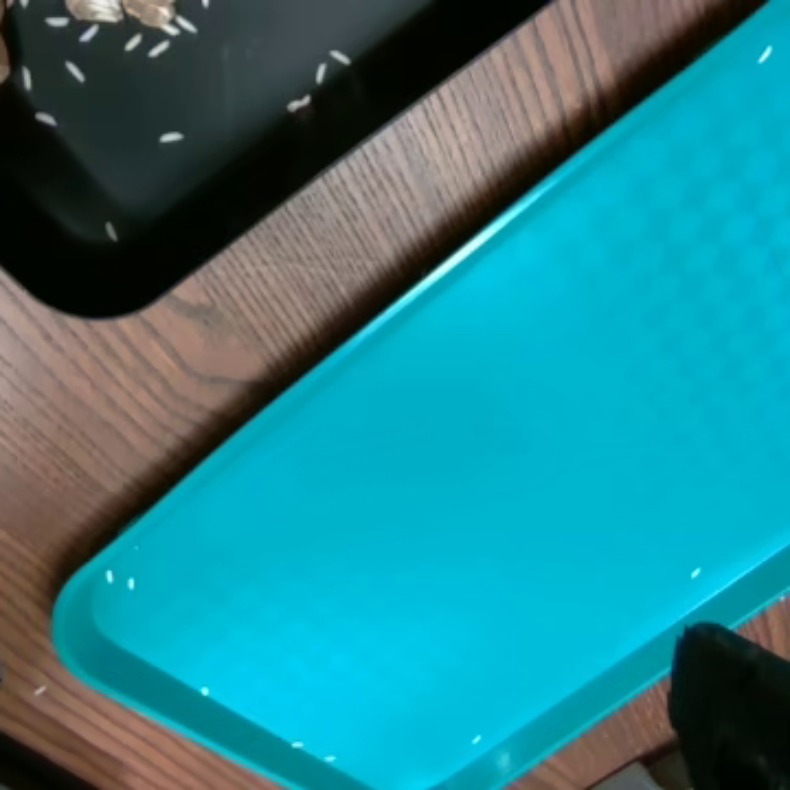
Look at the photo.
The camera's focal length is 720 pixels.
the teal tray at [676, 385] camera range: 32.0 cm
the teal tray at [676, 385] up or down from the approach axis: down
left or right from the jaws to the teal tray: right
